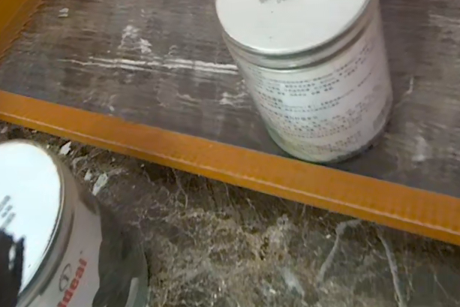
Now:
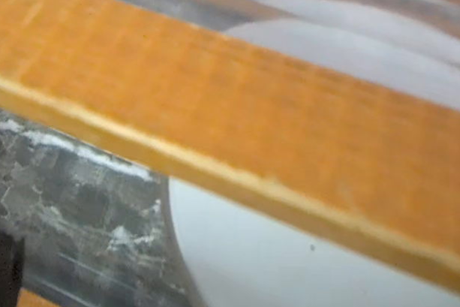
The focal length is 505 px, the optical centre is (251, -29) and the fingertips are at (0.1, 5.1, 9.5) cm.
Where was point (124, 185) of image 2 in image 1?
[222, 77]
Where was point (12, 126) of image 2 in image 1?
[155, 63]
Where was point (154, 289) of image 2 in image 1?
[247, 119]
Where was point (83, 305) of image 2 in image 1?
[209, 134]
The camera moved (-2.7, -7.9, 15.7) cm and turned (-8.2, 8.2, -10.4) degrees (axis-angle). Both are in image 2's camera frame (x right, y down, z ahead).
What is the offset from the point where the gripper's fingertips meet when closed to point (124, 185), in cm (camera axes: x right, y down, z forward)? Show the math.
In image 1: (222, 77)
Lens distortion: small
Without the rotation = (222, 77) rotated by (8.2, -8.2, 10.4) degrees = (138, -9)
Shift in y = -9 − 185 = -194 px
Pixels from centre = -9 − (-29) = 20 px
Depth = (focal length × move down − pixels from centre × move ahead) ÷ shift = (505 × (-7.9) − 20 × 15.7) ÷ (-194) = (-3989.5 − 314) ÷ (-194) = -4303.5 ÷ (-194) = 22.2 cm
Right of the camera ≈ -5.6 cm
Down from the camera ≈ 8.8 cm
Offset = (right, down, depth) − fingertips = (-5.6, 8.8, 22.2) − (0.1, 5.1, 9.5) = (-5.7, 3.7, 12.7) cm
Between the fingers? no
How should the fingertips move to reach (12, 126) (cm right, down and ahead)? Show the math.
In image 1: (155, 63)
Lens distortion: small
Without the rotation = (155, 63) rotated by (8.2, -8.2, 10.4) degrees = (71, -34)
Shift in y = -34 − 126 = -160 px
Pixels from centre = -34 − (-29) = -5 px
Depth = (focal length × move down − pixels from centre × move ahead) ÷ shift = (505 × (-7.9) − (-5) × 15.7) ÷ (-160) = (-3989.5 − (-78.5)) ÷ (-160) = -3911 ÷ (-160) = 24.4 cm
Right of the camera ≈ -11.6 cm
Down from the camera ≈ 7.0 cm
Offset = (right, down, depth) − fingertips = (-11.6, 7.0, 24.4) − (0.1, 5.1, 9.5) = (-11.7, 1.9, 14.9) cm
Between the fingers? no
